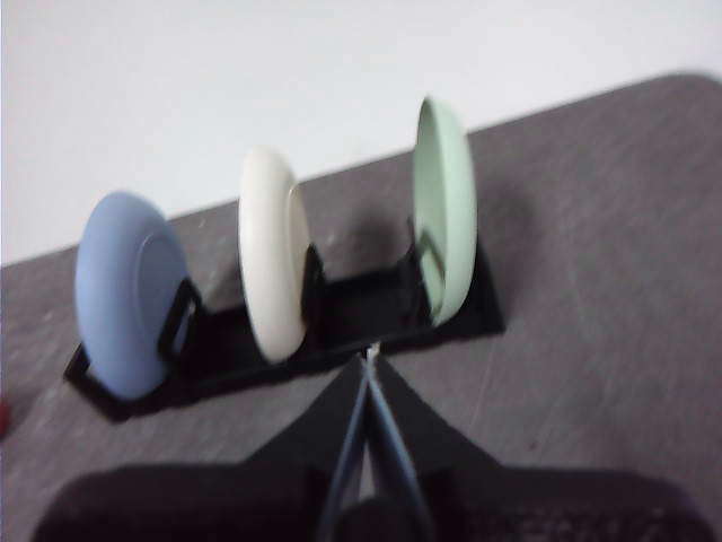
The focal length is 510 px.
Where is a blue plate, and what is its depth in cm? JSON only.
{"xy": [128, 290], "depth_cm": 42.5}
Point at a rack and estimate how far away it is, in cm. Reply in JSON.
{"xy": [361, 302], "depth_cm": 54.1}
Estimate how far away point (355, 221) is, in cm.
67.2
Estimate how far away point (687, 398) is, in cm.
36.6
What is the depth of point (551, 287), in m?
0.483
